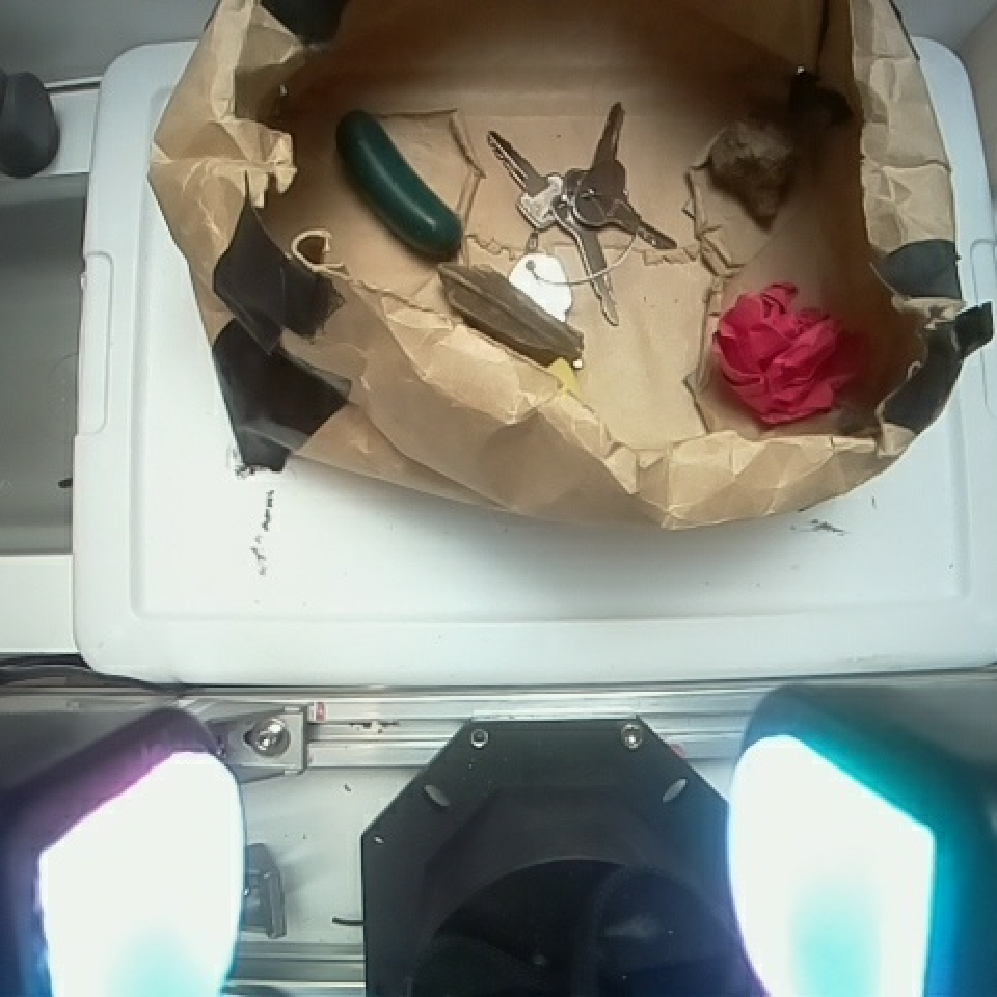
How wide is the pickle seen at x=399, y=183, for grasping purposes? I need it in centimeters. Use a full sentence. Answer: The width across the pickle seen at x=399, y=183 works out to 2.3cm.
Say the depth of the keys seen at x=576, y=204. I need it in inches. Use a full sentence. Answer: In this image, the depth of the keys seen at x=576, y=204 is roughly 11.7in.
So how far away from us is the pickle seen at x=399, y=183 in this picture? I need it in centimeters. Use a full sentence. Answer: The pickle seen at x=399, y=183 appears at a camera distance of 27.8cm.
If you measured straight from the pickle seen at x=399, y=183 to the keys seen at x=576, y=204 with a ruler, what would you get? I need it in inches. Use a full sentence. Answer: The direct distance between the pickle seen at x=399, y=183 and the keys seen at x=576, y=204 works out to 3.1in.
